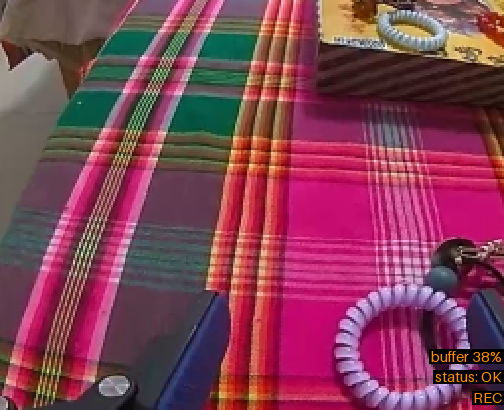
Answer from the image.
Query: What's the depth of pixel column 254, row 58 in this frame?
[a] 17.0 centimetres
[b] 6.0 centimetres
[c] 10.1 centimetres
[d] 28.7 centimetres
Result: [d]
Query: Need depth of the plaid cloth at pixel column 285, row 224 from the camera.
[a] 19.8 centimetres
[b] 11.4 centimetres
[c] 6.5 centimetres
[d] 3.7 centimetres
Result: [a]
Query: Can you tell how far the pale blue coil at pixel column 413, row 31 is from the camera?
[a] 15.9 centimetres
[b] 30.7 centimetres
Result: [b]
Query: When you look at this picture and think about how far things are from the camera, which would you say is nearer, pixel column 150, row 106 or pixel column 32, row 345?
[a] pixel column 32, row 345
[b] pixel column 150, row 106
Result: [a]
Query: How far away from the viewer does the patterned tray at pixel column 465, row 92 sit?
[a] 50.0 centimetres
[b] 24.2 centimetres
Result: [b]
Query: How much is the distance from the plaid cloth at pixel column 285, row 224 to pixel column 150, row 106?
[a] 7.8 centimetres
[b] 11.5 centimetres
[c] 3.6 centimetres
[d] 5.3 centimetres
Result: [b]
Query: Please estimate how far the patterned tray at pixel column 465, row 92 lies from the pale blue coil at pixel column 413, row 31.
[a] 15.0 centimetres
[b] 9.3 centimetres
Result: [b]
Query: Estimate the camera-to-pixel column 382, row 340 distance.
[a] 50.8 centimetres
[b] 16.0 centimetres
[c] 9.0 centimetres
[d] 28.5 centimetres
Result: [b]
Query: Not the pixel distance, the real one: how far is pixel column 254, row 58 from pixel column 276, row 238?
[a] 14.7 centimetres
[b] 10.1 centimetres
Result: [a]
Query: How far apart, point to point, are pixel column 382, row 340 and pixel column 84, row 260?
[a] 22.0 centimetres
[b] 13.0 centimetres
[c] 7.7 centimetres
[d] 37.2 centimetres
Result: [b]
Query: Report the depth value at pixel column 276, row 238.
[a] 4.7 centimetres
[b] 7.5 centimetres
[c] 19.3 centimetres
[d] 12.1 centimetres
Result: [c]
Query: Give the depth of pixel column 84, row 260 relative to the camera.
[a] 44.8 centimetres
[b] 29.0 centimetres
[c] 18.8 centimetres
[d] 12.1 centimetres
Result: [c]
